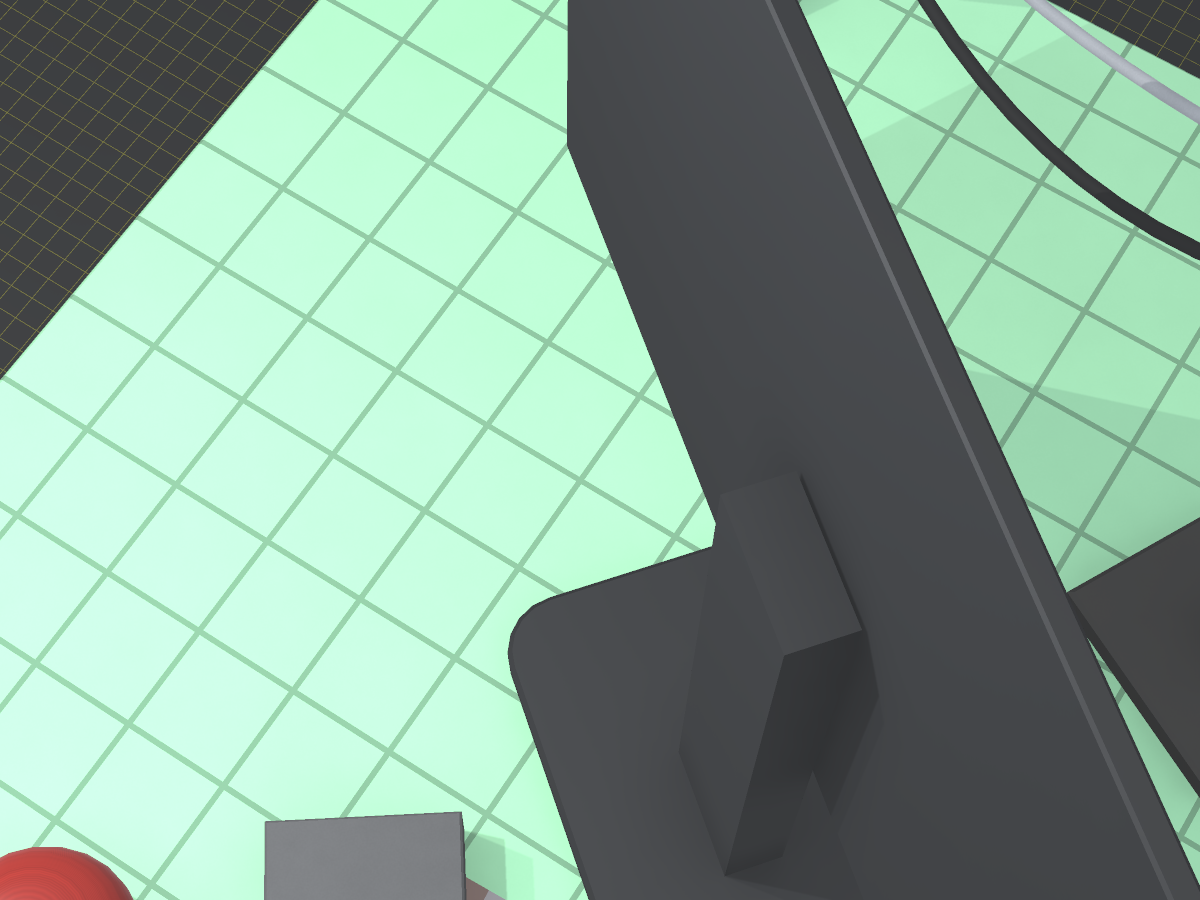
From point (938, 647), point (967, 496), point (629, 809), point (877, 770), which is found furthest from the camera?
point (629, 809)

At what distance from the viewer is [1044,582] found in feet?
1.737

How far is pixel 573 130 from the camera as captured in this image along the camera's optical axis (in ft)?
3.000

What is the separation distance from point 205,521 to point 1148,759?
1.362ft

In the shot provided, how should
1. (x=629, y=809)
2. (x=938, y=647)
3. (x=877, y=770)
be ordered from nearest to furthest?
(x=938, y=647), (x=877, y=770), (x=629, y=809)

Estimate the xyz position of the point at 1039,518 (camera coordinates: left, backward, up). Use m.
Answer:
(-0.193, -1.011, -0.030)

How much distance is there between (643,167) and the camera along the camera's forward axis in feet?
2.642

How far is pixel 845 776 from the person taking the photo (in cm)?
78.1

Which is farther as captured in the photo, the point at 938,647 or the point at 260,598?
the point at 260,598

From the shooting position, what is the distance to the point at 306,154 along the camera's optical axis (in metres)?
1.081

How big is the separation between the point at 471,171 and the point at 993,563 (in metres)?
0.573

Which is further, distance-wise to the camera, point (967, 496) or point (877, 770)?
point (877, 770)

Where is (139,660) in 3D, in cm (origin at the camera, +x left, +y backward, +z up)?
(19.5, -97.7, -8.9)

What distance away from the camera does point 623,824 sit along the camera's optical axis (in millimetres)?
941

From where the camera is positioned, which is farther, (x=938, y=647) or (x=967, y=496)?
(x=938, y=647)

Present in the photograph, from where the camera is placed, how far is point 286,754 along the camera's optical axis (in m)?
0.961

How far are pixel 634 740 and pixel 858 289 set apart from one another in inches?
15.80

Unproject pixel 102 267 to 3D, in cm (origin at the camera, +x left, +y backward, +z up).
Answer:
(22.8, -105.5, 8.3)

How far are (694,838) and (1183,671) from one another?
21.8 cm

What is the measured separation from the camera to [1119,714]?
1.696 feet

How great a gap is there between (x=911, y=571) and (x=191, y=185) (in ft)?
1.804

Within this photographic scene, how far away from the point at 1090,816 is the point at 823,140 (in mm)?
179

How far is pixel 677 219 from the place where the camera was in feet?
2.549
